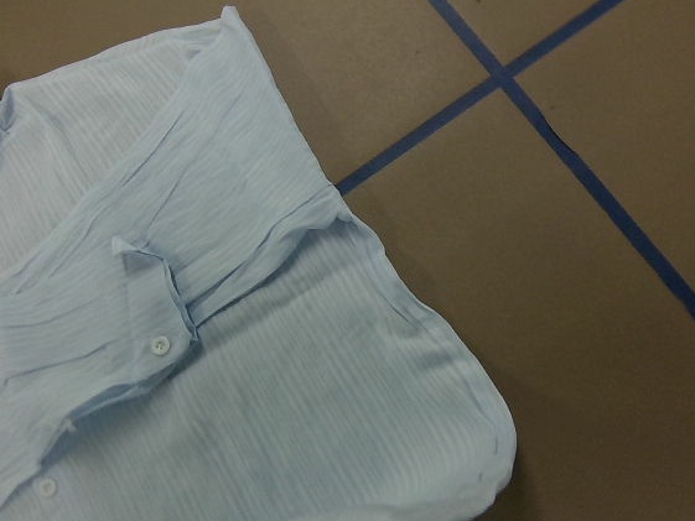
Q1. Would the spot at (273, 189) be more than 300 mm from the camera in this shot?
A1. Yes.

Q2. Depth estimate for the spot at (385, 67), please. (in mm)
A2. About 404 mm.

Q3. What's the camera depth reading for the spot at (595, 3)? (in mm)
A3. I'd estimate 381 mm.

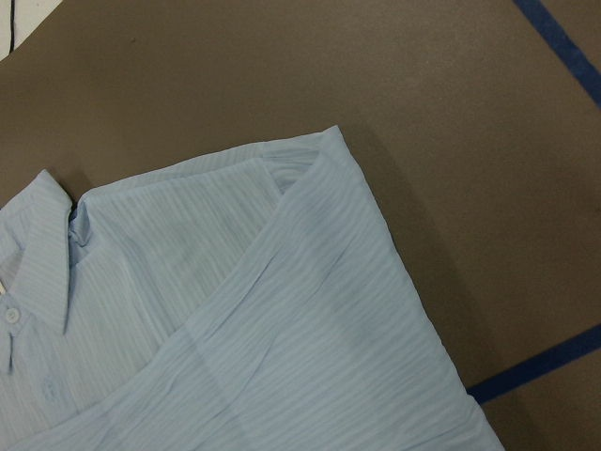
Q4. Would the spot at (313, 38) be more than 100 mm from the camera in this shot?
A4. Yes.

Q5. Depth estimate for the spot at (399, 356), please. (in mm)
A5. About 231 mm.

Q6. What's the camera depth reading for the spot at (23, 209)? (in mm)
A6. I'd estimate 353 mm.

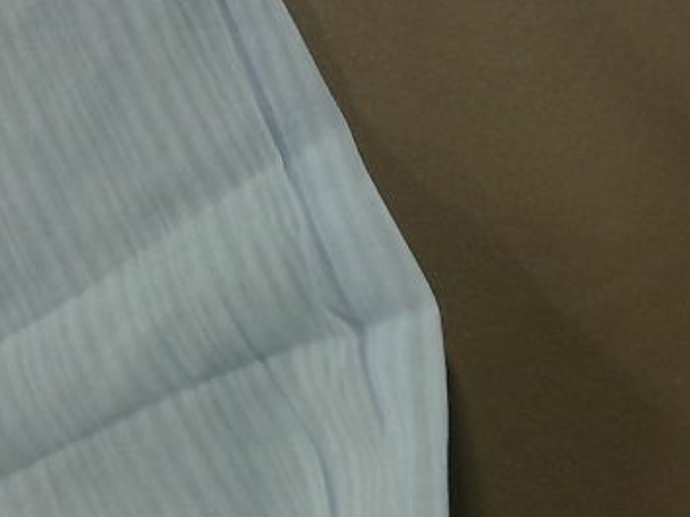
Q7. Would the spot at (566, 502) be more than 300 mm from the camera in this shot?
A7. No.

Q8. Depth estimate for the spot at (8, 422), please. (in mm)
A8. About 211 mm.

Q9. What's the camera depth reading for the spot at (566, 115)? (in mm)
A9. I'd estimate 201 mm.

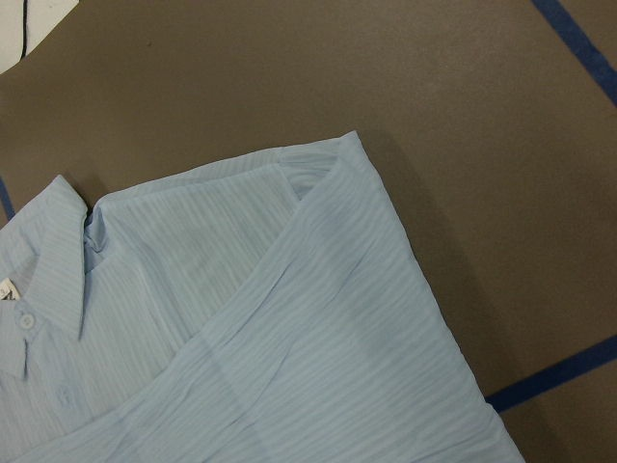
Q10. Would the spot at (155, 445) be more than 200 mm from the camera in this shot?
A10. Yes.

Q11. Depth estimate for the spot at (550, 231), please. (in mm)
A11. About 230 mm.

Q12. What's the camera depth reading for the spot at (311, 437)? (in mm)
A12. I'd estimate 266 mm.

